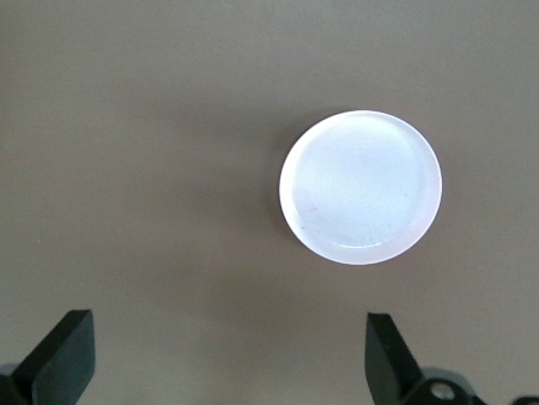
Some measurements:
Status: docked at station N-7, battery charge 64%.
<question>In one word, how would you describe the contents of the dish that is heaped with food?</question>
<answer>Empty</answer>
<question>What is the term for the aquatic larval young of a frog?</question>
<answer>A tadpole</answer>
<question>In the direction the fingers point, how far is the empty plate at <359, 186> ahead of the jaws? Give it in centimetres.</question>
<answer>The empty plate at <359, 186> lies ahead of the gripper tips, along the gripper axis, by 37.8 cm.</answer>
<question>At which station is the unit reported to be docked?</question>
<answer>The unit is docked at station N-7.</answer>
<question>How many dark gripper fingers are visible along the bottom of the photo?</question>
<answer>There are two dark gripper fingers visible.</answer>
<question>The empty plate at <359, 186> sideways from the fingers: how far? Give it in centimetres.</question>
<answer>Seen from the wrist camera, the empty plate at <359, 186> is offset from the fingertips by 12.5 cm to the right.</answer>
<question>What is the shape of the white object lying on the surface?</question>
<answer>The white object is round.</answer>
